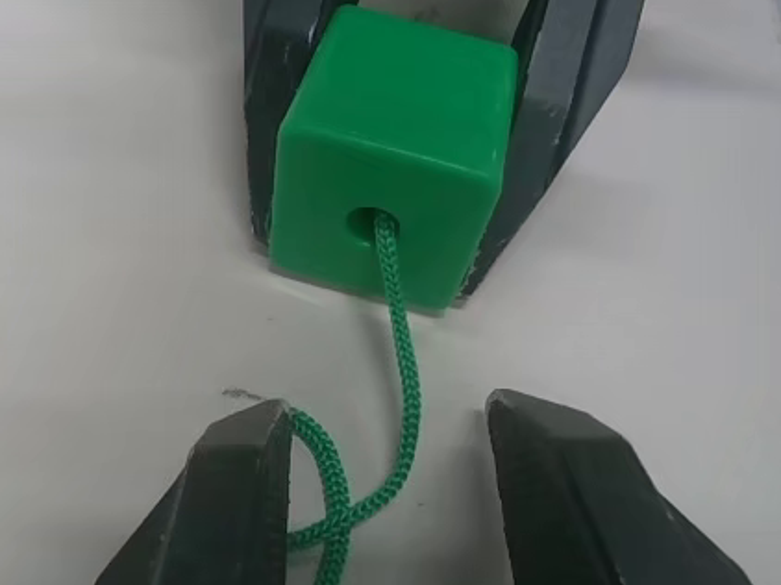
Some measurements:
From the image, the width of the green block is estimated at 3 cm.
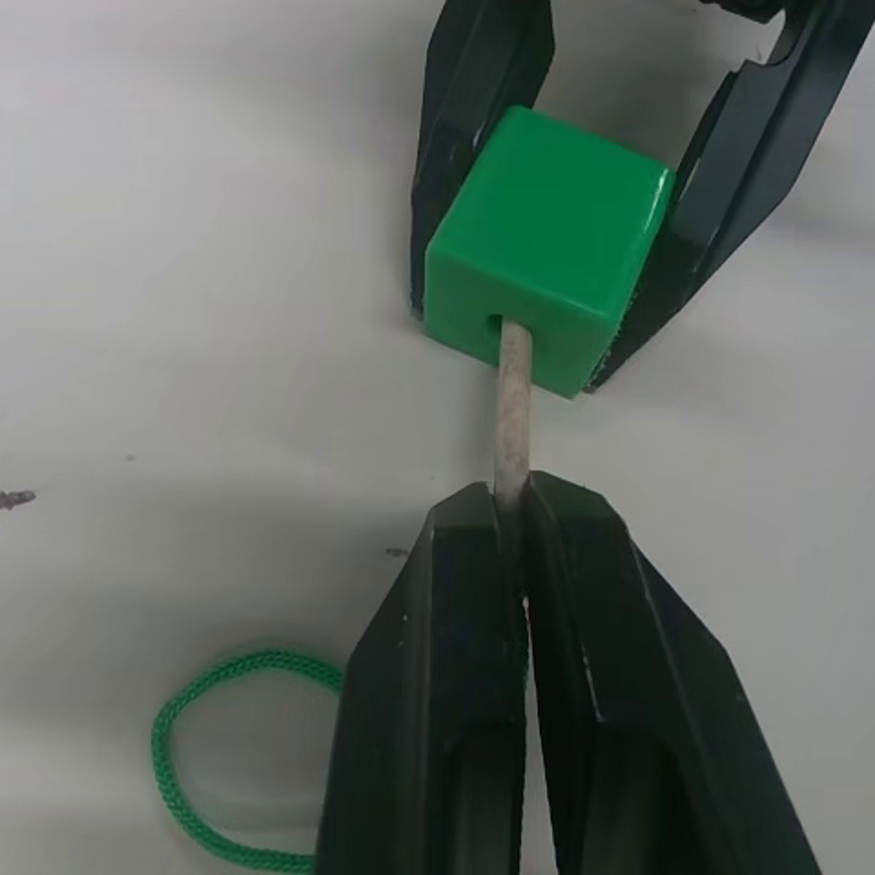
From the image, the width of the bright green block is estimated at 3 cm.
